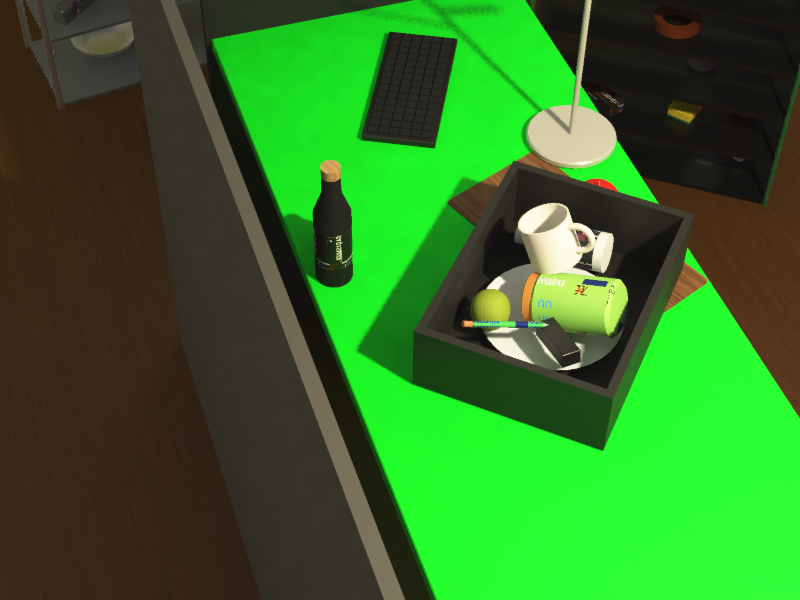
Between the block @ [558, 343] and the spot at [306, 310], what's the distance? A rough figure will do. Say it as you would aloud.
One hundred thirty-two centimetres
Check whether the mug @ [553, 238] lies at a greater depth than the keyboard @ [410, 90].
No
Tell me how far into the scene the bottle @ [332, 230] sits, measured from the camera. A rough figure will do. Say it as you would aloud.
Two hundred twenty centimetres
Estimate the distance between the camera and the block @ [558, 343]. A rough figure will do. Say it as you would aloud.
Two hundred twelve centimetres
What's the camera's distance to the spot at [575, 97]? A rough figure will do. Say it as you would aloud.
Two hundred forty-six centimetres
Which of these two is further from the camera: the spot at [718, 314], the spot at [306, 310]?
The spot at [306, 310]
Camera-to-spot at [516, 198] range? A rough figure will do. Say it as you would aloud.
Two hundred thirty-six centimetres
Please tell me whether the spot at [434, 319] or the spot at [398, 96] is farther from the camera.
The spot at [398, 96]
